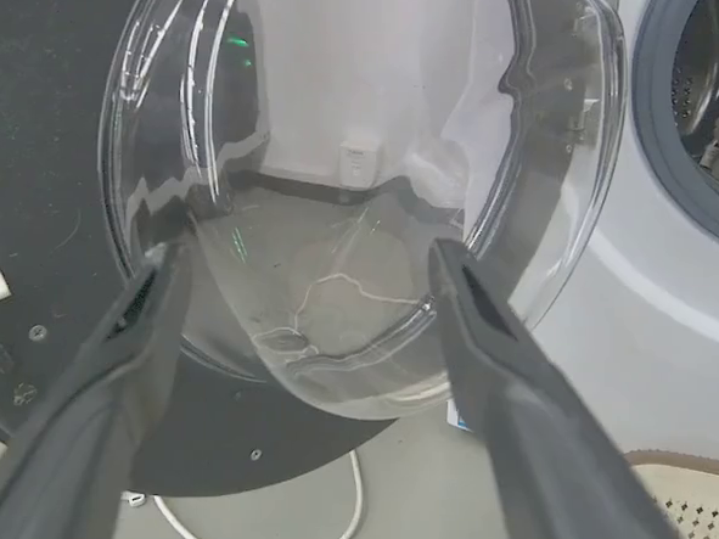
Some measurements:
<question>which one closer to camera, the spot at x=296, y=139 or the spot at x=426, y=510?
(A) the spot at x=296, y=139
(B) the spot at x=426, y=510</question>
<answer>(A) the spot at x=296, y=139</answer>
<question>What distance is the spot at x=163, y=76 from the camera at?
(A) 39.0 cm
(B) 23.7 cm
(C) 14.4 cm</question>
<answer>(B) 23.7 cm</answer>
<question>Determine the distance from the spot at x=707, y=466 to the spot at x=163, y=76.
(A) 56.7 cm
(B) 108.9 cm</question>
<answer>(A) 56.7 cm</answer>
<question>Next, the distance between the spot at x=426, y=510 and the spot at x=296, y=139.
(A) 26.0 cm
(B) 249.2 cm
(C) 117.3 cm
(D) 55.2 cm</question>
<answer>(D) 55.2 cm</answer>
<question>In this picture, how far from the camera is the spot at x=707, y=466?
(A) 55.9 cm
(B) 230.3 cm
(C) 27.5 cm
(D) 113.4 cm</question>
<answer>(A) 55.9 cm</answer>
<question>Does the camera see the spot at x=85, y=50 from a shorter distance than the spot at x=515, y=37?
(A) No
(B) Yes</question>
<answer>(B) Yes</answer>
<question>The spot at x=404, y=503 is how far from the camera?
(A) 38.0 cm
(B) 71.2 cm</question>
<answer>(B) 71.2 cm</answer>
<question>Give an estimate of the distance between the spot at x=404, y=503 and the spot at x=85, y=50.
(A) 15.1 cm
(B) 62.4 cm
(C) 30.7 cm
(D) 126.7 cm</question>
<answer>(B) 62.4 cm</answer>
